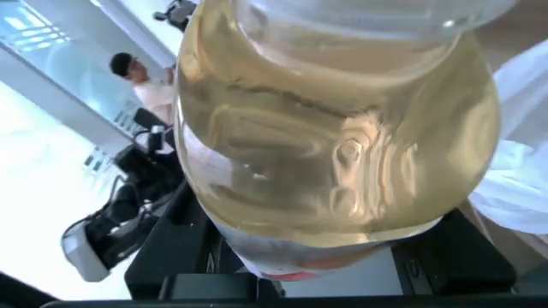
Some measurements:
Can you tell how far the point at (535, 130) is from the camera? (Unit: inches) It's roughly 15.4 in from the lens.
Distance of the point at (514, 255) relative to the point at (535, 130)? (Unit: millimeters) About 647 mm, straight-line.
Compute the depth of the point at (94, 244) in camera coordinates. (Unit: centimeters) It's about 59.6 cm away.
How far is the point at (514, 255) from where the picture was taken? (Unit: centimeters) Estimated at 82.1 cm.
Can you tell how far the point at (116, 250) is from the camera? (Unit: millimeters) Maybe 599 mm.
